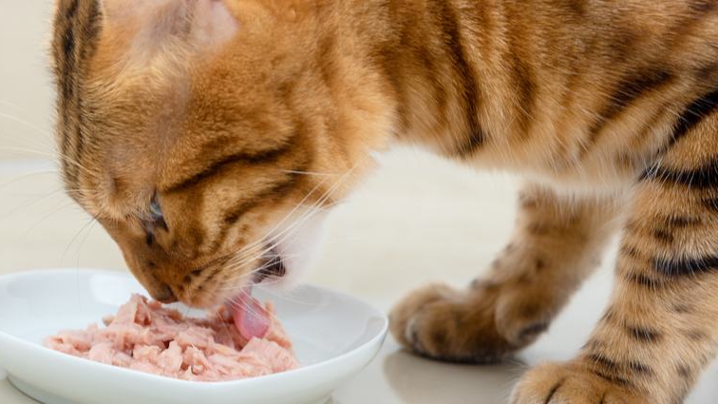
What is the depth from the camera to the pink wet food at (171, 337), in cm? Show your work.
Edges: (45, 340), (294, 352)
True size parallel to the image plane ≈ 6.2 cm
Size in pixels = √((294 - 45)² + (352 - 340)²) = 249 px
Focal length ≈ 2140 px
Depth = focal length × true size / size in pixels = 2140 × 6.2 / 249 = 53.3 cm
